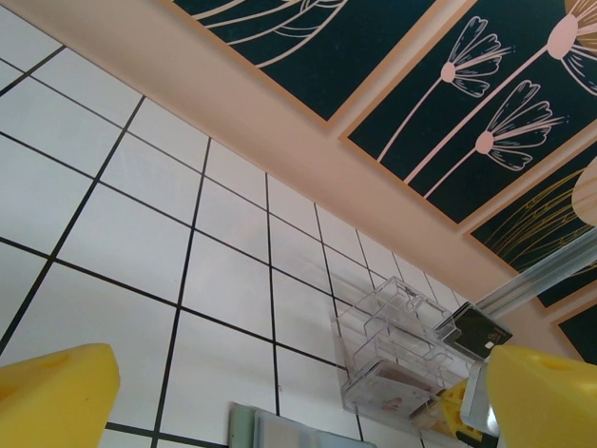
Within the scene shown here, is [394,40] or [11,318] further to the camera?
[394,40]

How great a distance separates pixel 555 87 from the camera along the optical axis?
0.570 metres

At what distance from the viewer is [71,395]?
77mm

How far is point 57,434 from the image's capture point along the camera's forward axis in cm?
7.3

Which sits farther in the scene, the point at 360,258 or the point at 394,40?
the point at 360,258

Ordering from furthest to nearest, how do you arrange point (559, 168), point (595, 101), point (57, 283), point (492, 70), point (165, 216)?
1. point (559, 168)
2. point (595, 101)
3. point (492, 70)
4. point (165, 216)
5. point (57, 283)

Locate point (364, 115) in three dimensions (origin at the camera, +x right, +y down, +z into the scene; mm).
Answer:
(100, -164, 570)

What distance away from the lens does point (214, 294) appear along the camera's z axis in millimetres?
345

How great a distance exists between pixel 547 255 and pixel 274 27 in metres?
0.738

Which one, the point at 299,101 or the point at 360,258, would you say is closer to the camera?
the point at 299,101

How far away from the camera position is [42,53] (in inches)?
15.91

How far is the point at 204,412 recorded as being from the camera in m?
0.265

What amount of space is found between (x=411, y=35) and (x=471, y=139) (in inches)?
8.15

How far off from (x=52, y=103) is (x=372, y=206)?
493 mm

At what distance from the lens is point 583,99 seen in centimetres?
58.6

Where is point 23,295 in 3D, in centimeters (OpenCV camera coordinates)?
(-17.4, 4.5, 23.5)

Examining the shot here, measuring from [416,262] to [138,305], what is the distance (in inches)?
23.60

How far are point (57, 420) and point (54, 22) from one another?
52.6cm

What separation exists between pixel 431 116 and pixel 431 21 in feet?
0.448

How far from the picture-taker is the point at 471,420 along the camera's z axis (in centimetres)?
23.2

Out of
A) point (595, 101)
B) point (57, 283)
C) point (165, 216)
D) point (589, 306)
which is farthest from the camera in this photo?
point (589, 306)

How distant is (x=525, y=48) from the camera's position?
1.735ft

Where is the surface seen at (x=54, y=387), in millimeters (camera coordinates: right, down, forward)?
(-48, 32, 72)
